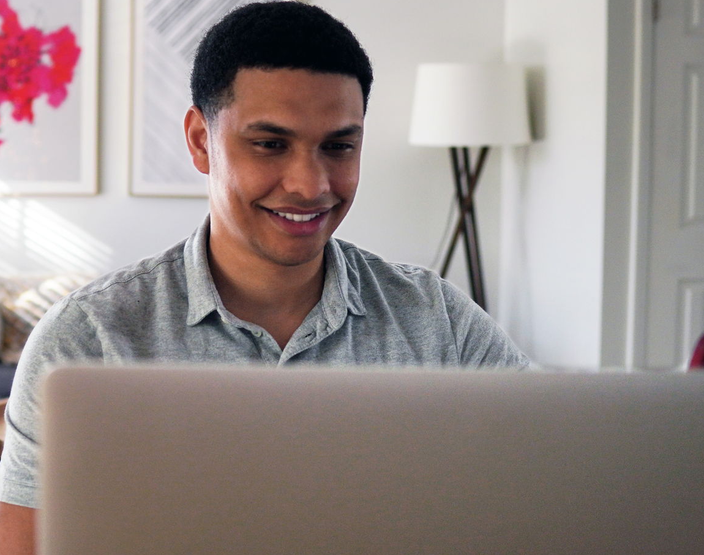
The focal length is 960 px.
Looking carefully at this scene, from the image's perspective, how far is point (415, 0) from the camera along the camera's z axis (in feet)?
16.1

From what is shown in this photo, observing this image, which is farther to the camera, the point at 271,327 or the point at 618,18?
the point at 618,18

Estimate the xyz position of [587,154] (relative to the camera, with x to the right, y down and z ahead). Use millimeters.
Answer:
(958, -508, 4056)

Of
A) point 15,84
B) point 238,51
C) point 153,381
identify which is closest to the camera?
point 153,381

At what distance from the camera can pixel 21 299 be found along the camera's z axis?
423 centimetres

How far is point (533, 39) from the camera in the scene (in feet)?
15.2

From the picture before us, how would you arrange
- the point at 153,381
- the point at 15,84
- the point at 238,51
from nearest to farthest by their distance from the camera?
the point at 153,381, the point at 238,51, the point at 15,84

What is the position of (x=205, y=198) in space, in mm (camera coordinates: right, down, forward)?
(-735, -398, 4774)

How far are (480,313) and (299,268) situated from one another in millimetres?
274

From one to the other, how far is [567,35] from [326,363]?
3373mm

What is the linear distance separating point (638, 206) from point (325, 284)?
2.91 metres

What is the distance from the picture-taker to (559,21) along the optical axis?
4.34 metres

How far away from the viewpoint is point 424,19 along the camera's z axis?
492cm

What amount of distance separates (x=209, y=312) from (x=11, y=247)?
3817 millimetres

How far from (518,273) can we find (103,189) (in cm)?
211

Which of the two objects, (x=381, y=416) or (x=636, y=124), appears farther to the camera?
(x=636, y=124)

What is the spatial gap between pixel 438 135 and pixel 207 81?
3.31m

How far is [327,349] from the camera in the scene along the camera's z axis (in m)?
1.24

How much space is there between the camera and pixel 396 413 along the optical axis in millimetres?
561

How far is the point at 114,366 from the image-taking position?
54 cm

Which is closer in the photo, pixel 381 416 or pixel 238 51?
pixel 381 416

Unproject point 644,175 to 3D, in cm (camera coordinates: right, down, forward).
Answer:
(115, -41, 394)

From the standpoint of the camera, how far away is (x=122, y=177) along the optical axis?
15.6 feet
